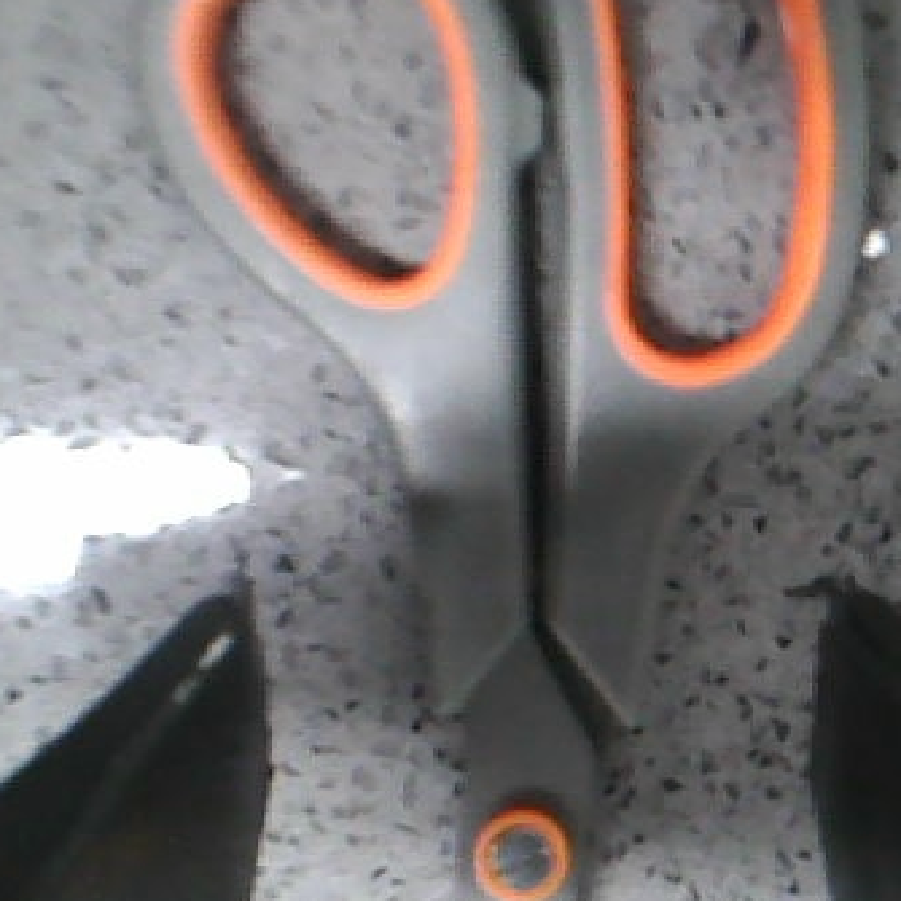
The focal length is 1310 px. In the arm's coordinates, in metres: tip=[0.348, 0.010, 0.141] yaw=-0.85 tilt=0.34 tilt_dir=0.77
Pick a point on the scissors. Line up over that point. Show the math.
Scissors: pixel (536, 332)
Spot straight below the gripper: (554, 621)
Gap right in the image ≈ -0.001 m
Gap up in the image ≈ 0.031 m
Image right, in the arm's axes = (cos(yaw), sin(yaw)) = (cos(-0.85), sin(-0.85)) = (0.660, -0.751)
Image up, in the arm's axes = (-sin(yaw), cos(yaw)) = (0.751, 0.660)
Move = gap right × image right + gap up × image up = -0.001 × (0.660, -0.751) + 0.031 × (0.751, 0.660) = (0.023, 0.021) m
Goal = tip + move = (0.348, 0.010) + (0.023, 0.021) = (0.371, 0.031) m
Distance to move = √(0.023² + 0.021²) = 0.031 m
Lined up to begin with (within 0.02 m)? 0.031 ≥ 0.02, so no
